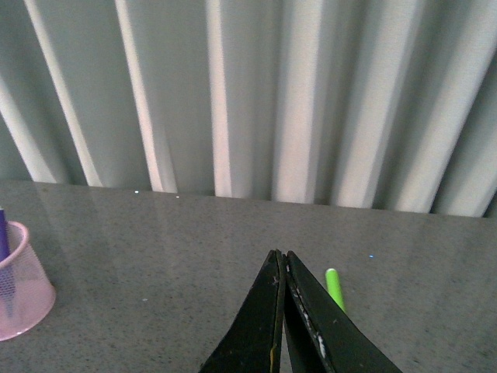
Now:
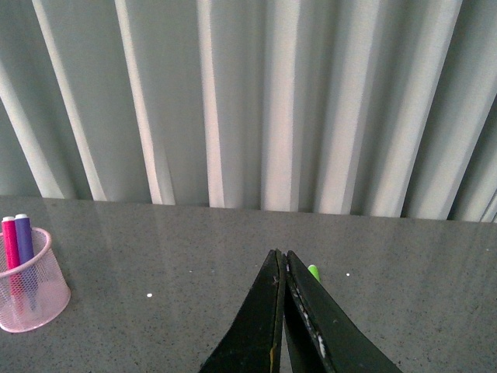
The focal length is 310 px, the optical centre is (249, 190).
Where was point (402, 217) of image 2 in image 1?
[432, 213]
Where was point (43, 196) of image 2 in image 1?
[34, 180]
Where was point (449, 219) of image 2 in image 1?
[485, 216]
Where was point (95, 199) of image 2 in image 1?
[89, 184]
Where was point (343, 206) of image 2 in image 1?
[365, 199]
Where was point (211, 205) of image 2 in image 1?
[217, 194]
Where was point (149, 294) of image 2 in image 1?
[144, 299]
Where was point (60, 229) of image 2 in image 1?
[49, 218]
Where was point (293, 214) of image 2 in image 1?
[308, 207]
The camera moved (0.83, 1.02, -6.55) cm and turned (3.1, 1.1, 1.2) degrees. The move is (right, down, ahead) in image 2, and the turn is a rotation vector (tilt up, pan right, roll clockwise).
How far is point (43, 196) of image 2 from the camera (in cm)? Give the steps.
Match in image 1: (34, 180)
Lens distortion: small
Corrected for the turn = (34, 180) rotated by (-3.1, -1.1, -1.2) degrees = (25, 201)
Parallax in x = 25 - 43 = -18 px
Pixels from centre = 25 - 249 = -224 px
Depth = (focal length * move right - pixels from centre * move ahead) / parallax = (310 * 0.83 - (-224) * (-6.55)) / (-18) = (257.3 - 1467.2) / (-18) = -1209.9 / (-18) = 67.2 cm
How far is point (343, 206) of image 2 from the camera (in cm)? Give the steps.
Match in image 1: (365, 199)
Lens distortion: small
Corrected for the turn = (365, 199) rotated by (-3.1, -1.1, -1.2) degrees = (359, 213)
Parallax in x = 359 - 343 = 16 px
Pixels from centre = 359 - 249 = 110 px
Depth = (focal length * move right - pixels from centre * move ahead) / parallax = (310 * 0.83 - 110 * (-6.55)) / 16 = (257.3 - (-720.5)) / 16 = 977.8 / 16 = 61.1 cm
